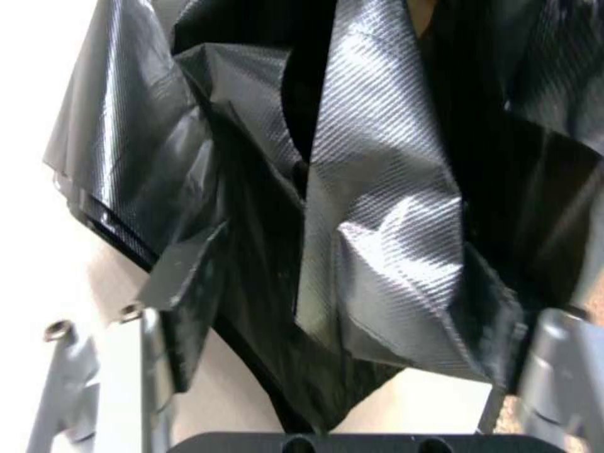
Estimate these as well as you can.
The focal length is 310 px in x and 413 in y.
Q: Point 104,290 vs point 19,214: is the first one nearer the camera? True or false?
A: false
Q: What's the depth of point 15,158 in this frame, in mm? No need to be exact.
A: 182
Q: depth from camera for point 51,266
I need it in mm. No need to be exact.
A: 195
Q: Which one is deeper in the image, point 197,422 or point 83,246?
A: point 197,422
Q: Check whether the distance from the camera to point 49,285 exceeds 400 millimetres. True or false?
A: false
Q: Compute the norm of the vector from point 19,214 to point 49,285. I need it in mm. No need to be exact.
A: 36
